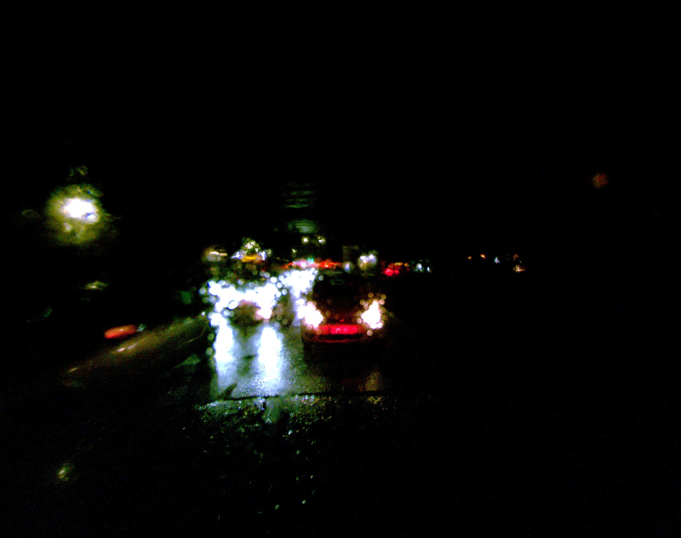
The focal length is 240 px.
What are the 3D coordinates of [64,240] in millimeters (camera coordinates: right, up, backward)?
(-11986, 1329, -10320)

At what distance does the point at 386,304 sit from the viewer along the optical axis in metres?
9.84

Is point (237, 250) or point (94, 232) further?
point (237, 250)

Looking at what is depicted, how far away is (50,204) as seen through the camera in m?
9.88

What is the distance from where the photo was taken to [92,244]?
1155 cm

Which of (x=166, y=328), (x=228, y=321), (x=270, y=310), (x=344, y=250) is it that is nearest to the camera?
(x=166, y=328)

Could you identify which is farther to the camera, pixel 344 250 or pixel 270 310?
pixel 344 250

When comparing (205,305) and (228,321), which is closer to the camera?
(205,305)

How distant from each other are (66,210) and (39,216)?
106cm

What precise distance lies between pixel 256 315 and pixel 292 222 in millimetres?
10777

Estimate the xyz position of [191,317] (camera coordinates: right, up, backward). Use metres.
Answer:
(-2.54, -0.78, -4.04)

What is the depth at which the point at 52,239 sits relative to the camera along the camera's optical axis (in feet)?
32.5

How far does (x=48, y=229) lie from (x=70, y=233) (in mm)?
869

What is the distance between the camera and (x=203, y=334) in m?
4.15

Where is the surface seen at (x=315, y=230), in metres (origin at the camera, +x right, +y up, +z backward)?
(-2.32, 3.69, -21.29)

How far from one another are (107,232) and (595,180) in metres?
17.9

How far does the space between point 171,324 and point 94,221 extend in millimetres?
13086

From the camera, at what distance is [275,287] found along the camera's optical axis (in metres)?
9.46

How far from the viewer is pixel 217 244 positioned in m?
23.8

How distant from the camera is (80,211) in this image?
36.2 ft

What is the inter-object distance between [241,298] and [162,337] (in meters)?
4.99

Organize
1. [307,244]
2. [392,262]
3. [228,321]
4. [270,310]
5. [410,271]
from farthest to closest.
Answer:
[307,244]
[392,262]
[410,271]
[270,310]
[228,321]

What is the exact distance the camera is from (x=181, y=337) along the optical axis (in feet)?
11.7
